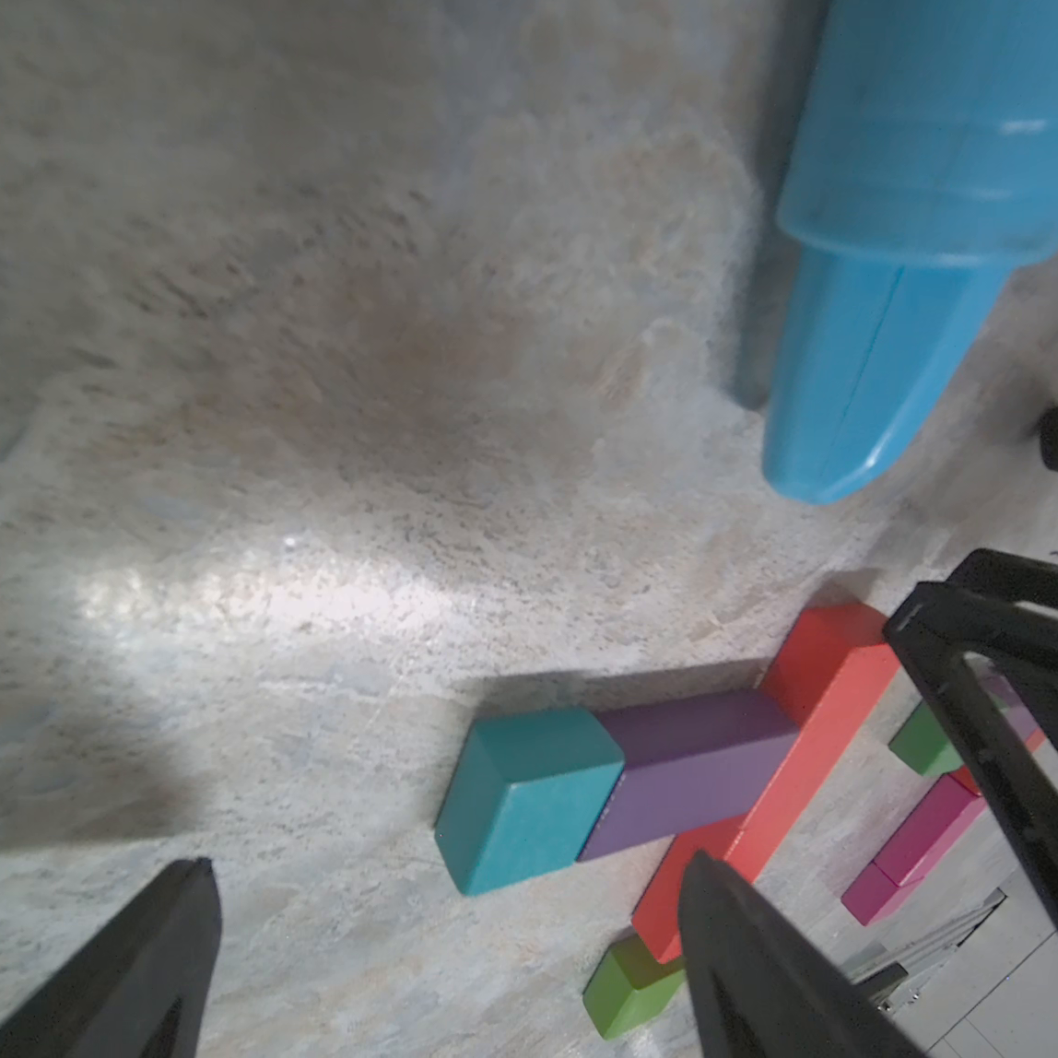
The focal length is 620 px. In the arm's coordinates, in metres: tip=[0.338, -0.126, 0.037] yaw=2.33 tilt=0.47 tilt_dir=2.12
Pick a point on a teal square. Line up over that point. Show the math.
Teal square: at (534, 793)
Going straight down, the gripper lands at: (396, 758)
Error right in the image ≈ 0.021 m
Error up in the image ≈ -0.004 m
Image right, in the arm's axes = (cos(yaw), sin(yaw)) = (cos(2.33), sin(2.33)) = (-0.688, 0.725)
Image up, in the arm's axes = (-sin(yaw), cos(yaw)) = (-0.725, -0.688)
Move = error right × image right + error up × image up = 0.021 × (-0.688, 0.725) + (-0.004) × (-0.725, -0.688) = (-0.012, 0.018) m
Goal = tip + move = (0.338, -0.126) + (-0.012, 0.018) = (0.326, -0.108) m
Length of the move = √((-0.012)² + 0.018²) = 0.022 m
Lined up before the move (within 0.02 m)? 0.022 ≥ 0.02, so no
